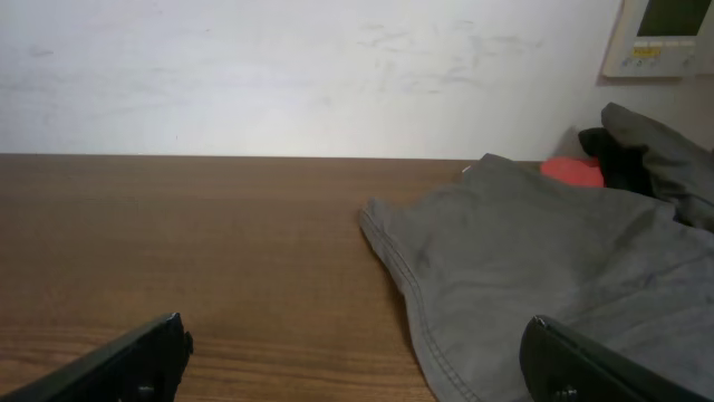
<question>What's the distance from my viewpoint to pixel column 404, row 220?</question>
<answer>430 mm</answer>
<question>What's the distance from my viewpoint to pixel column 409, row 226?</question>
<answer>421 mm</answer>
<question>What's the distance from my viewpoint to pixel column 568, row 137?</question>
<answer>606 mm</answer>
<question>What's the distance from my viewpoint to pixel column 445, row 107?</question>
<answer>587 mm</answer>
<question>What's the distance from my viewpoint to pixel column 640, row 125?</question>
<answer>459 mm</answer>
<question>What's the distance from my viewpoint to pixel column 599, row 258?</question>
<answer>356 mm</answer>
